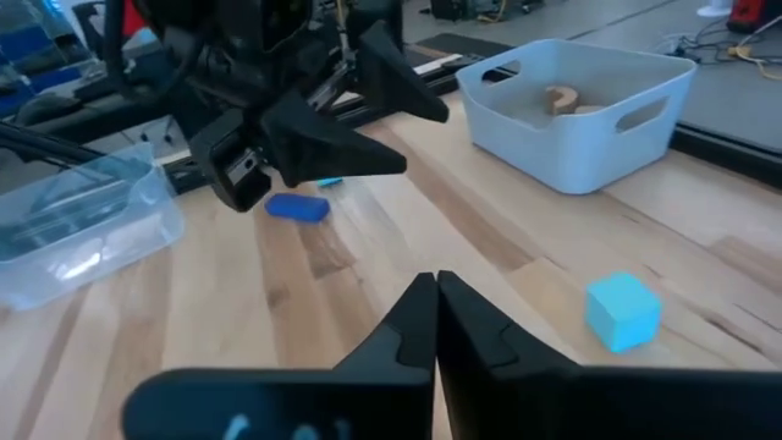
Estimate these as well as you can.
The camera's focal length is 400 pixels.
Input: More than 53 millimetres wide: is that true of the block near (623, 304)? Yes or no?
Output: no
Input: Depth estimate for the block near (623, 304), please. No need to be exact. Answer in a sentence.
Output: The block near (623, 304) appears at a camera distance of 9 inches.
